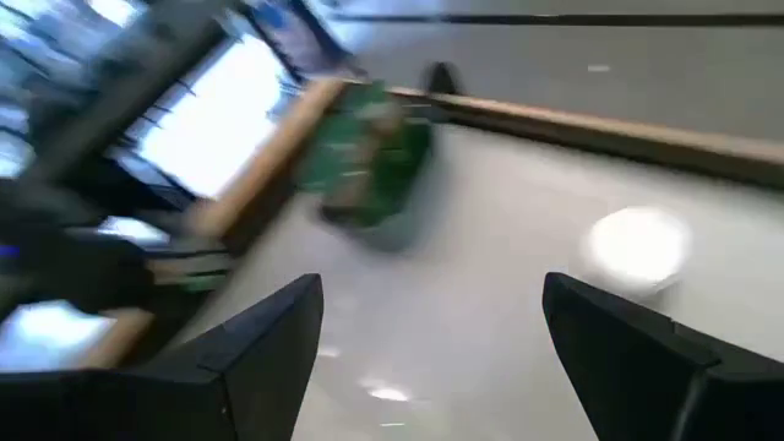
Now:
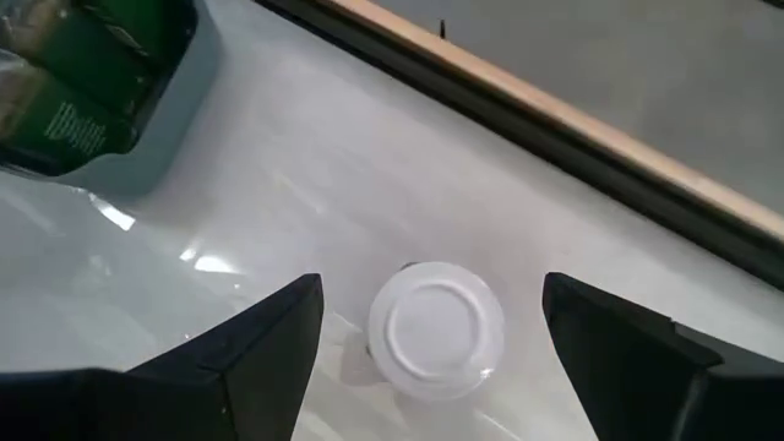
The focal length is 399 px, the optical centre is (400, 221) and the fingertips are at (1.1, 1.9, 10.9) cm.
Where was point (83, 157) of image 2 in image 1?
[380, 219]
